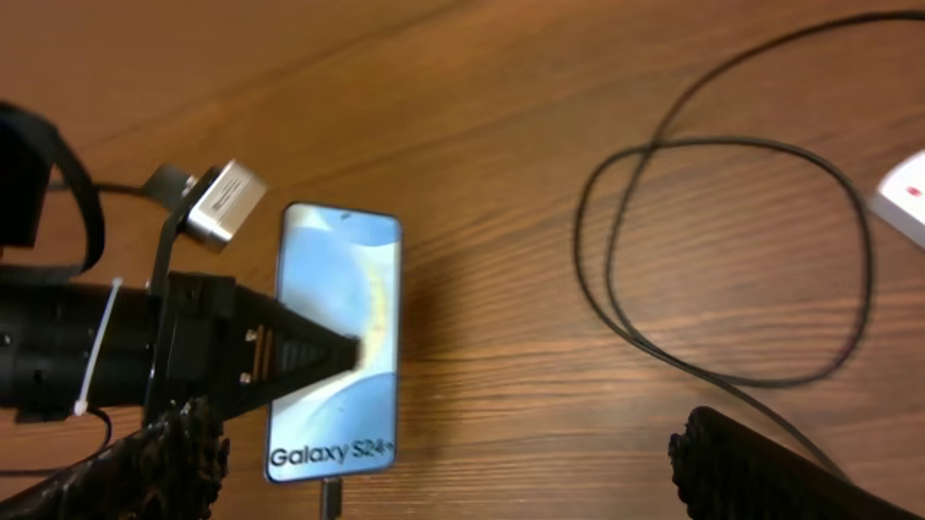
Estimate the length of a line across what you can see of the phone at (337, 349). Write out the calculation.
Physical size ≈ 15.3 cm
Opposite edges: (329, 475), (346, 210)
Apparent size = √((346 − 329)² + (475 − 210)²) = 266 px
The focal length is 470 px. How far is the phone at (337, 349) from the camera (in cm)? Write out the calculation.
Distance = focal length × physical size / apparent size = 470 × 15.3 / 266 = 27.0 cm
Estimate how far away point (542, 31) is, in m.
0.464
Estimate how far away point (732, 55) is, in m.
0.391
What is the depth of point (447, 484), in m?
0.371
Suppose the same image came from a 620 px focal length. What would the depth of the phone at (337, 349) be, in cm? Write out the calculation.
Distance = focal length × physical size / apparent size = 620 × 15.3 / 266 = 35.7 cm
